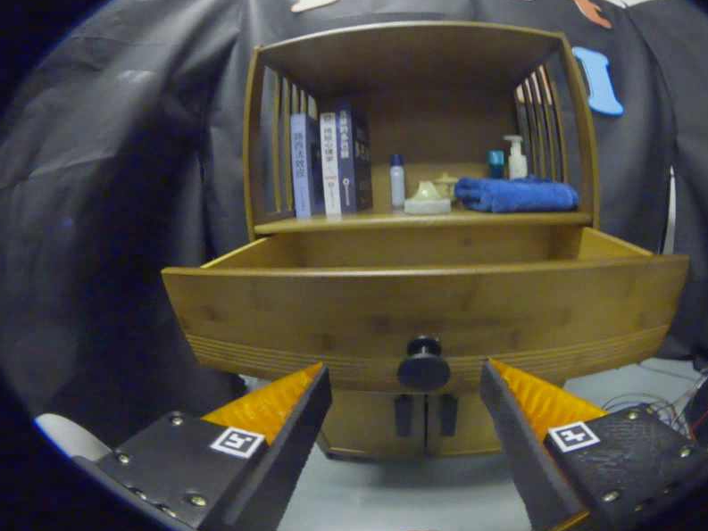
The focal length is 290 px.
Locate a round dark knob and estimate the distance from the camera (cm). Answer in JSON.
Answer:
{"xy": [424, 363], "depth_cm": 19.5}

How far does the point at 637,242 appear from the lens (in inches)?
24.47

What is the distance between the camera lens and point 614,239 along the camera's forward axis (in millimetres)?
257

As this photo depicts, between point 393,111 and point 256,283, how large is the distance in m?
0.664

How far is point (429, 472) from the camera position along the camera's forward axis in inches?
23.47

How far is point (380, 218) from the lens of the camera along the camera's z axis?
418 mm

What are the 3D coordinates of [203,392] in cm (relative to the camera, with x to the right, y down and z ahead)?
(-48.1, 43.5, 72.7)

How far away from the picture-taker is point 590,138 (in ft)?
0.929

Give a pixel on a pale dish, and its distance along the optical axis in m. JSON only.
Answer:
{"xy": [427, 201], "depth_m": 0.422}

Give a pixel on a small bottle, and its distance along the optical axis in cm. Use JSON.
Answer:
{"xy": [397, 180], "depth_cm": 61.7}

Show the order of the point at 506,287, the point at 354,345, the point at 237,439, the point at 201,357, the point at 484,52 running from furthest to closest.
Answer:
the point at 484,52
the point at 201,357
the point at 354,345
the point at 506,287
the point at 237,439

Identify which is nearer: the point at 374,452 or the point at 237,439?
the point at 237,439

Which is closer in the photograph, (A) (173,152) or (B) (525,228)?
(B) (525,228)

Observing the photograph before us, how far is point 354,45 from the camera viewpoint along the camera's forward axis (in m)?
0.390

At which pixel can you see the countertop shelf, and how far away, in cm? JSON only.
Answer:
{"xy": [364, 222], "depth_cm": 40.1}

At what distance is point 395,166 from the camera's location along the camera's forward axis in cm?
61.6

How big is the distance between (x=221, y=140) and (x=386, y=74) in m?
0.487

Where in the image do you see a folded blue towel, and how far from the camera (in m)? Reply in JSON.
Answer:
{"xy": [516, 194], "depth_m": 0.367}

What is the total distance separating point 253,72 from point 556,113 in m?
0.553

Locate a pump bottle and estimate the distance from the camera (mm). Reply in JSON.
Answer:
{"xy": [515, 158], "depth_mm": 548}

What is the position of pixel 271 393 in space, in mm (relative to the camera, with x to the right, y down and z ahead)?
(-39, 65, 116)

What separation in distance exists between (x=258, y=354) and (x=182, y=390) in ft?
2.173

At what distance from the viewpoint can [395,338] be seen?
223mm
